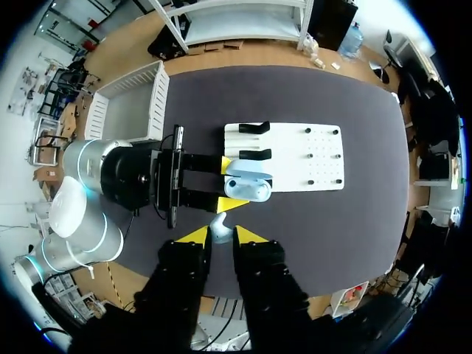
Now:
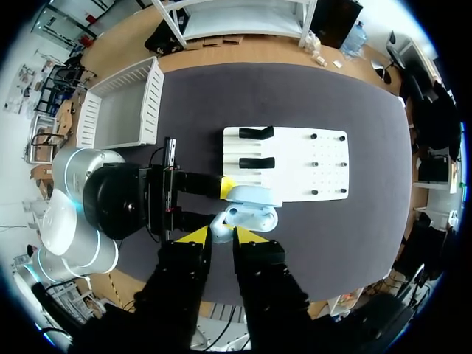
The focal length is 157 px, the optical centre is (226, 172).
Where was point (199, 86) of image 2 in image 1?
[202, 88]
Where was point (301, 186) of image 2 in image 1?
[297, 176]
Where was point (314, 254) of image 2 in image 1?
[313, 244]
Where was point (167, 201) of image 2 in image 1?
[175, 180]
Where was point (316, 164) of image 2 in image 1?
[311, 155]
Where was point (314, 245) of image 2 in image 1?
[313, 235]
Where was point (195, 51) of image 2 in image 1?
[197, 55]
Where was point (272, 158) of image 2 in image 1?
[269, 150]
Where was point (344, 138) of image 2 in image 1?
[338, 131]
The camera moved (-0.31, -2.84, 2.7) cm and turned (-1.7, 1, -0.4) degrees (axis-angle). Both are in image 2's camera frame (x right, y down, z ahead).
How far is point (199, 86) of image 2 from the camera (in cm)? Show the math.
In image 1: (202, 88)
Lens distortion: too large to triangulate
Depth by eye ≈ 34.9 cm
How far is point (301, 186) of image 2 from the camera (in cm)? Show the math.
In image 1: (297, 176)
Lens distortion: too large to triangulate
Depth by eye ≈ 30.5 cm
